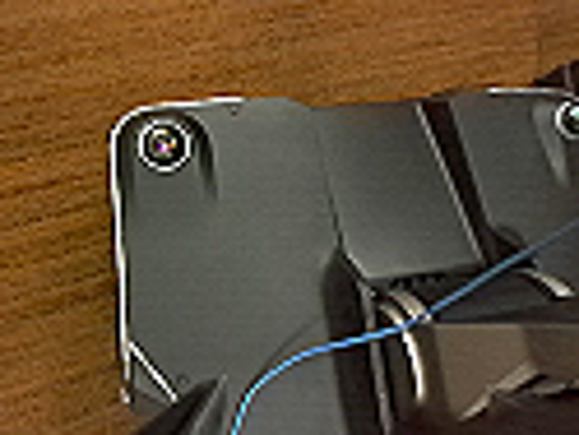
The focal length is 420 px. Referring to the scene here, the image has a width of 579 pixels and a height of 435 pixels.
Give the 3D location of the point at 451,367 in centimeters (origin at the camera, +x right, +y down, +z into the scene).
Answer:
(12.9, 12.0, 33.6)

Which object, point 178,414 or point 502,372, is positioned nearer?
point 178,414

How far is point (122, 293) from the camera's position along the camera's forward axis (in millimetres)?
401

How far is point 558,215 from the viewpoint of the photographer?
1.795ft

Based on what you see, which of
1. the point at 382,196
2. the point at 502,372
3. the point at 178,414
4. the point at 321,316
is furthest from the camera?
the point at 382,196

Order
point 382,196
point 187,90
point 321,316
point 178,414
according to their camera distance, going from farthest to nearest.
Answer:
1. point 187,90
2. point 382,196
3. point 321,316
4. point 178,414

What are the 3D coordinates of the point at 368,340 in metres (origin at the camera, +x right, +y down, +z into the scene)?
(0.070, 0.110, 0.377)

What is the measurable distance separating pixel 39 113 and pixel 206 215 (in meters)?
0.371

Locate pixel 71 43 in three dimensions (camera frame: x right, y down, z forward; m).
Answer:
(-0.348, -0.278, 0.666)

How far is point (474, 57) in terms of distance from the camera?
835 mm

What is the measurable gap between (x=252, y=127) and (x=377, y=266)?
21.3cm

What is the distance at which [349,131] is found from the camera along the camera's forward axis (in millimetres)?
538

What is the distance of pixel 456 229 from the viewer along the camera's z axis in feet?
1.761

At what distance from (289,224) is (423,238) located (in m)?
0.179

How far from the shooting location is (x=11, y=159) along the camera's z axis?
651 millimetres

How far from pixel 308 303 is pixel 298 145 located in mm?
177

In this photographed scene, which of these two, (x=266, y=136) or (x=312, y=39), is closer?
(x=266, y=136)

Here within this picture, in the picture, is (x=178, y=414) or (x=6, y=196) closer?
(x=178, y=414)

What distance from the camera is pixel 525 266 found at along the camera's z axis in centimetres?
51.8

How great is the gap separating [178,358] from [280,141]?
253mm

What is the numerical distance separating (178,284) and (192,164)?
0.128 meters

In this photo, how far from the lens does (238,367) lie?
1.311 ft

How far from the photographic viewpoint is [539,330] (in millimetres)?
280
